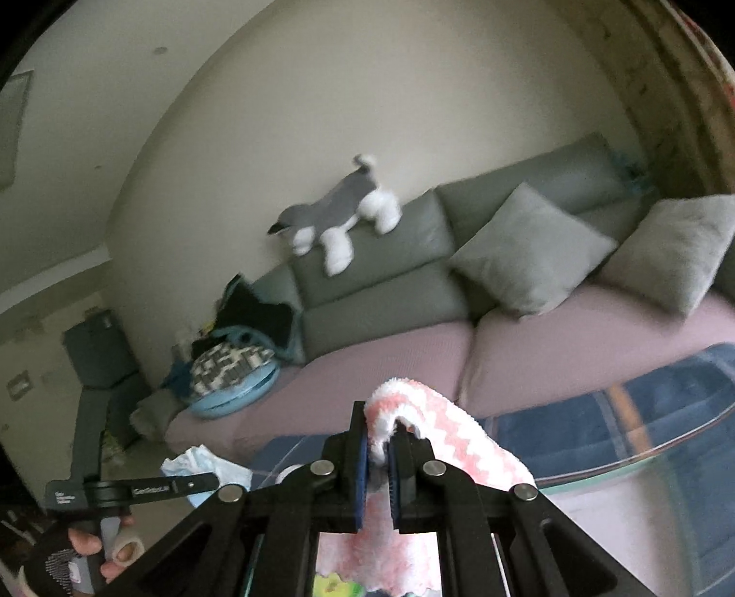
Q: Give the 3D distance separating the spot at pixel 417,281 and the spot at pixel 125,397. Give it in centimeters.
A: About 399.2 cm, straight-line.
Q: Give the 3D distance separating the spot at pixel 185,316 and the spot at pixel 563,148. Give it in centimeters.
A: About 273.4 cm, straight-line.
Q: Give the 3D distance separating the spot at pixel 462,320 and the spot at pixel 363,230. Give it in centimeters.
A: About 56.0 cm, straight-line.
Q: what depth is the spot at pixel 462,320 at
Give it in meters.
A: Close to 1.030 m.
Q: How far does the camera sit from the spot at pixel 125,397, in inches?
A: 109.6 in, roughly.
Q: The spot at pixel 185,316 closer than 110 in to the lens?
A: yes
